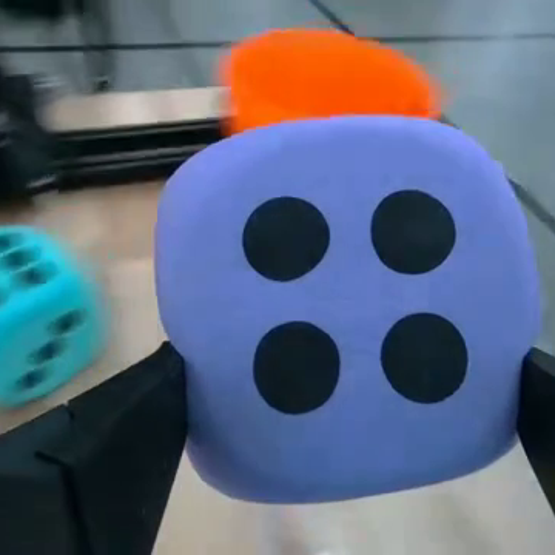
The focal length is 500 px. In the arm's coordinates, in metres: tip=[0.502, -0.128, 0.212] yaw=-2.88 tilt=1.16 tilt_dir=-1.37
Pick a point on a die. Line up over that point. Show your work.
Die: pixel (347, 270)
Going straight down, the gripper lands at: (354, 364)
Error right in the image ≈ -0.006 m
Error up in the image ≈ 0.006 m
Image right, in the arm's axes = (cos(yaw), sin(yaw)) = (cos(-2.88), sin(-2.88)) = (-0.966, -0.259)
Image up, in the arm's axes = (-sin(yaw), cos(yaw)) = (0.259, -0.966)
Move = error right × image right + error up × image up = -0.006 × (-0.966, -0.259) + 0.006 × (0.259, -0.966) = (0.007, -0.004) m
New position = tip + move = (0.502, -0.128) + (0.007, -0.004) = (0.509, -0.132) m
Length of the move = √(0.007² + (-0.004)²) = 0.008 m
Already lined up (within 0.02 m)? 0.008 < 0.02, so yes
